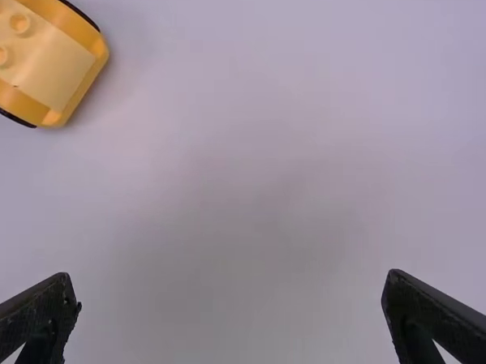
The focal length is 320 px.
Relative move from jaws to the pale yellow block @ x=12, y=43? Left by 9.1 cm, up by 6.4 cm and forward by 7.3 cm.
